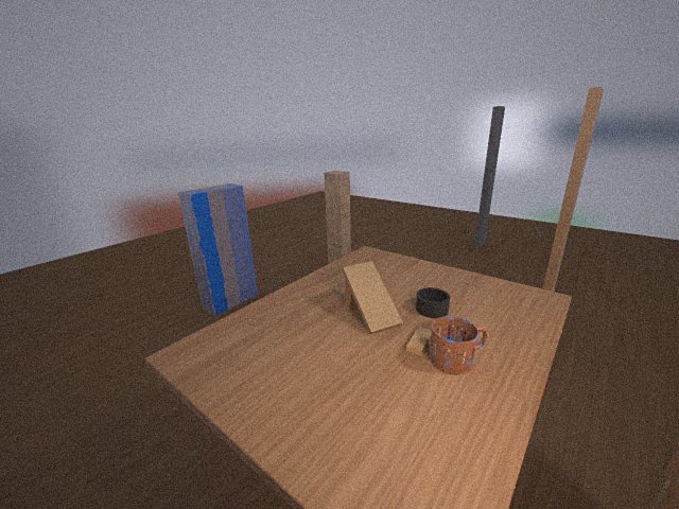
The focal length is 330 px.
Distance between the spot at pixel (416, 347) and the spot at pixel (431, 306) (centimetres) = 16.6
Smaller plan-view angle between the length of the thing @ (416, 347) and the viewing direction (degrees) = 32
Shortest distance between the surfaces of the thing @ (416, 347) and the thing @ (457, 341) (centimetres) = 1.7
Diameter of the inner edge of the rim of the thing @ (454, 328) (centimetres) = 9.4
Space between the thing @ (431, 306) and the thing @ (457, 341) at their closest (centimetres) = 12.7
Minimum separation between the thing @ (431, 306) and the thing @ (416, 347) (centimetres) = 8.1
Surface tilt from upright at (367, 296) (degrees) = 55
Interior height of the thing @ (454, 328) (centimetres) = 8.6
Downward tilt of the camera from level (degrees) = 22
